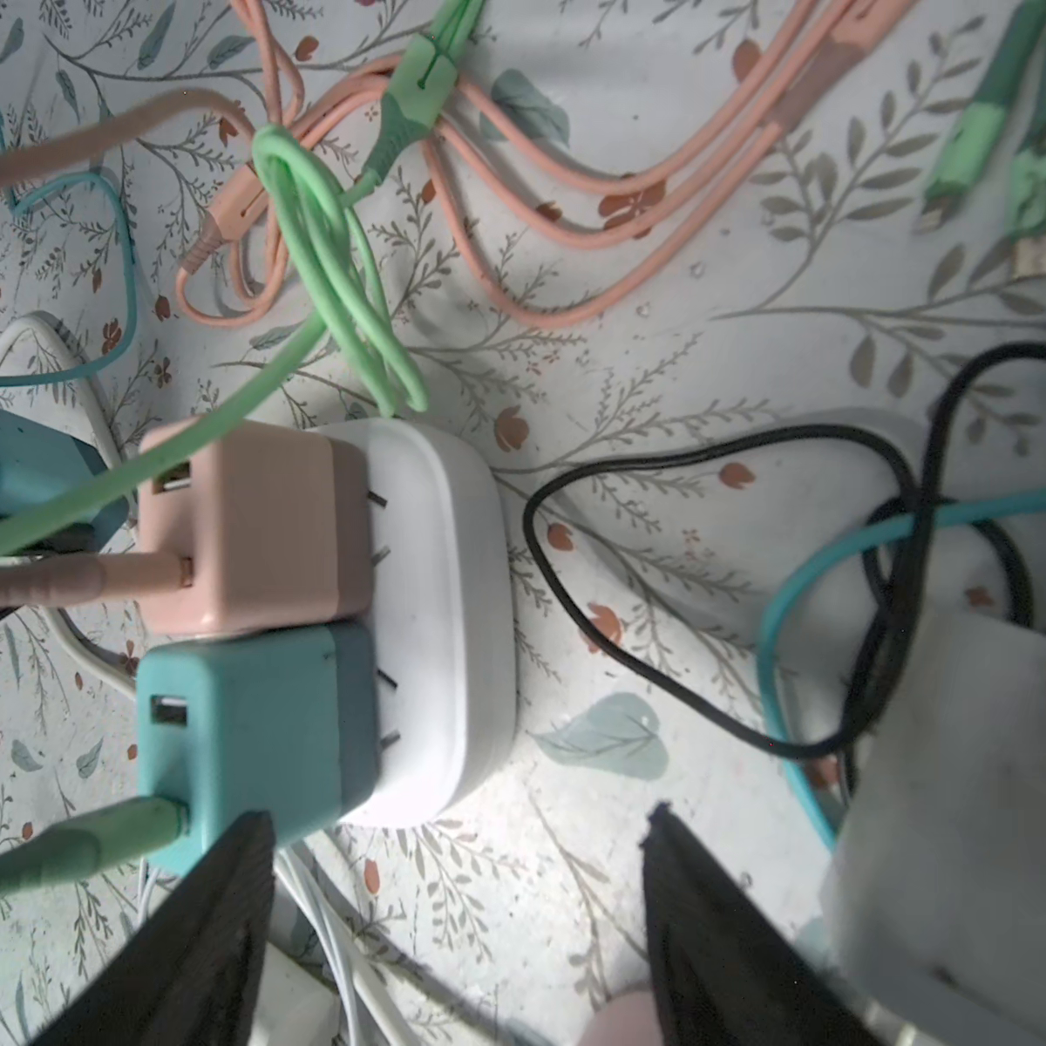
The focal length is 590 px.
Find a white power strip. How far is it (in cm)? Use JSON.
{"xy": [438, 619], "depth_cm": 13.8}
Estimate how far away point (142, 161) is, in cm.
26.2
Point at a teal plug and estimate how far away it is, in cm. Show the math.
Position in the image: (258, 709)
Edge pixels: (138, 764), (377, 733)
Span in pixels = sqrt((377 - 138)**2 + (764 - 733)**2) = 241 px
Actual span ~ 5.1 cm
Distance = focal length * actual span / span in pixels = 590 * 5.1 / 241 = 12.5 cm
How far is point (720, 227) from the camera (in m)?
0.138
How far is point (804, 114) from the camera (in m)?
0.130
